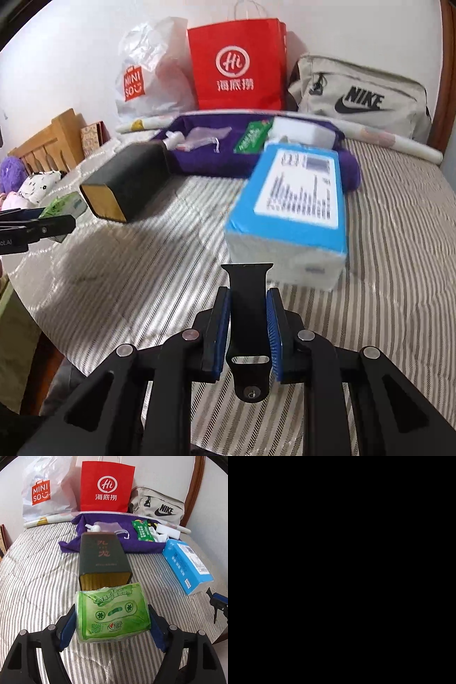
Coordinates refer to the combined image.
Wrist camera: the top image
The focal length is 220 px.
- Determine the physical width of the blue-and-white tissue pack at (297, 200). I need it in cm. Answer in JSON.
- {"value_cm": 8.8}
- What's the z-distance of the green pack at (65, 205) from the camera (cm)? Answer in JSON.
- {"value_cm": 15.8}
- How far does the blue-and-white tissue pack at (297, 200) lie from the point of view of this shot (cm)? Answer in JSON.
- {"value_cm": 16.7}
